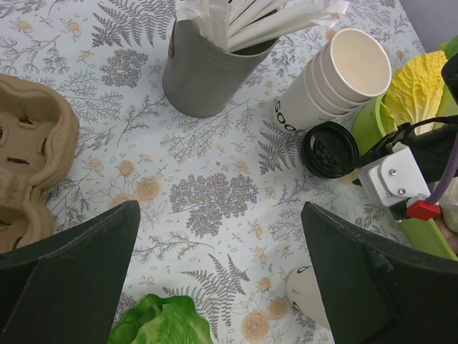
Q1. By how much, and which way, is the top cup near [356, 67] off to the side of the gripper, in cm? A rough figure will do.
A1. Right 16 centimetres.

Q2. By how much, and which way, is the black lid near [330, 148] off to the side of the gripper, in cm? A rough figure will do.
A2. Right 17 centimetres.

Q3. By how much, and which way, is the brown cup carrier near [39, 122] off to the side of the gripper, in cm? A rough figure will do.
A3. Left 20 centimetres.

Q4. Guess how far the brown cup carrier near [39, 122] is from the lens. Give it in cm. A rough figure will do.
A4. 31 centimetres.

Q5. Compute the distance along the gripper's forward axis from the finger tips to the black lid near [330, 148]. Give it in cm. A rough figure will do.
A5. 24 centimetres.

Q6. What forward advance puts the fingertips level with the top cup near [356, 67], in cm? A rough figure will do.
A6. 23 centimetres.

